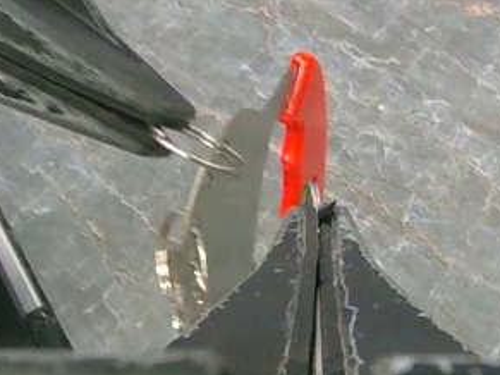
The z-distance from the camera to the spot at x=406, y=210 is 424 millimeters.
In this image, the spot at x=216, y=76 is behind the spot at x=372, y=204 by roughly 72 millimeters.
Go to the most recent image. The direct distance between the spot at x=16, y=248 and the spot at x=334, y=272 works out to 390 millimeters.
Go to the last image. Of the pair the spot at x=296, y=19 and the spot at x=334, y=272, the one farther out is the spot at x=296, y=19.
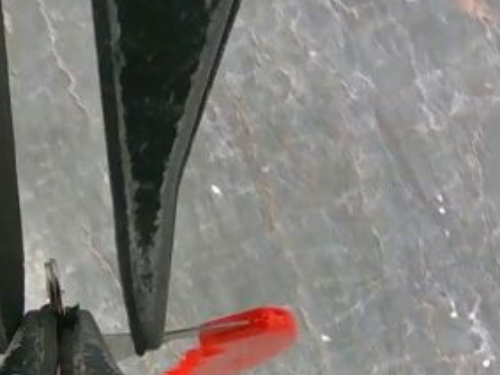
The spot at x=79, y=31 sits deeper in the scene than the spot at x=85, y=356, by 368 millimeters.
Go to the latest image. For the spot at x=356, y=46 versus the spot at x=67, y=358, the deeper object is the spot at x=356, y=46.
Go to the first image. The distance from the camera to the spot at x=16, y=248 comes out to 466 millimeters.
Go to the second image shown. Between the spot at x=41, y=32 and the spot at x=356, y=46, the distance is 195 millimeters.
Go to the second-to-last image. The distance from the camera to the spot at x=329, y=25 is 509 millimeters.
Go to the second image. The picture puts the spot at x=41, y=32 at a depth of 473 millimeters.
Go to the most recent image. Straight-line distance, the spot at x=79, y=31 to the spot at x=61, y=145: 77 millimeters.
